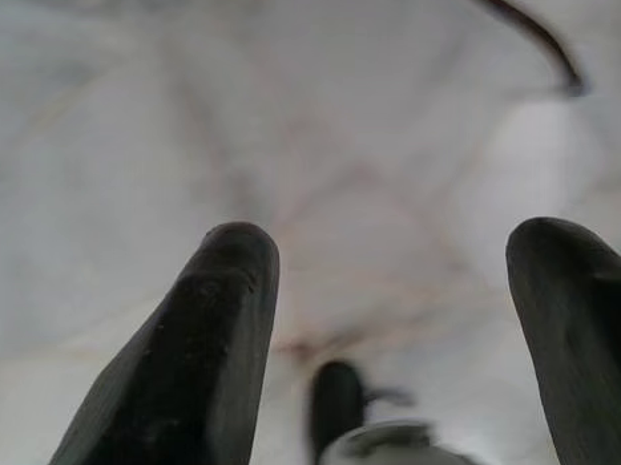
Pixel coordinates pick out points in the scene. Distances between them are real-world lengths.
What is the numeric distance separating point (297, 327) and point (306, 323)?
0.039ft

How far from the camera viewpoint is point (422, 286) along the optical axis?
655mm

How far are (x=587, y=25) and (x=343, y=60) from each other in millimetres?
361

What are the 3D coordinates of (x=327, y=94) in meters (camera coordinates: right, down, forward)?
(0.025, -0.191, 0.748)

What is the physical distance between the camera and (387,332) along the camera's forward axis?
644 millimetres

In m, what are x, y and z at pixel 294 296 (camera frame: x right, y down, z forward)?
(-0.017, 0.077, 0.649)

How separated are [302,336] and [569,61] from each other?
0.491 metres

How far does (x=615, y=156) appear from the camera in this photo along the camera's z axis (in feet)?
2.376

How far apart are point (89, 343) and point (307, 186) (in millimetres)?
314

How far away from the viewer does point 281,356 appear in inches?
25.03

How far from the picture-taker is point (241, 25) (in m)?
0.775

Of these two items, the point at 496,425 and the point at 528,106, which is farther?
the point at 528,106

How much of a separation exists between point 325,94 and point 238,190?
186 mm

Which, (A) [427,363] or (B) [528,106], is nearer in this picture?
(A) [427,363]

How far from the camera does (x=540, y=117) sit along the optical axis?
2.389 feet

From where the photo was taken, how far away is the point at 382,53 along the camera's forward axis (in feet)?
2.491

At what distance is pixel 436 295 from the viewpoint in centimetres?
65.3

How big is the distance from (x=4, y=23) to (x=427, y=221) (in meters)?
0.647

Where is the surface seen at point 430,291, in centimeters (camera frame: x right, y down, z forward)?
(14.7, 7.3, 65.4)

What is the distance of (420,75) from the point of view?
0.747 meters
